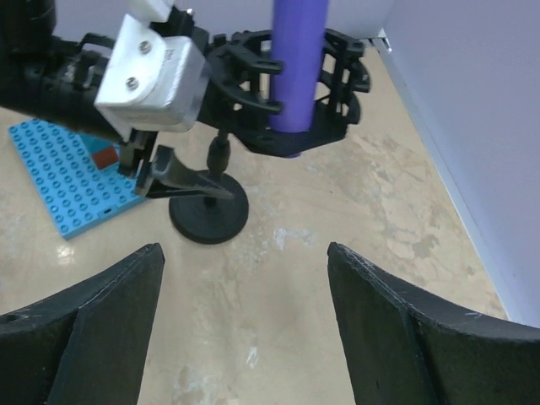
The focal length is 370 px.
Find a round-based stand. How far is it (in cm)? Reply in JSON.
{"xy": [209, 219], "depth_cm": 49.2}
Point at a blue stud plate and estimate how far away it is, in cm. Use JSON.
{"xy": [87, 194], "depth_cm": 48.4}
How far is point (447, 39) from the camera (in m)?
0.591
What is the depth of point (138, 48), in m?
0.179
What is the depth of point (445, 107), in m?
0.610
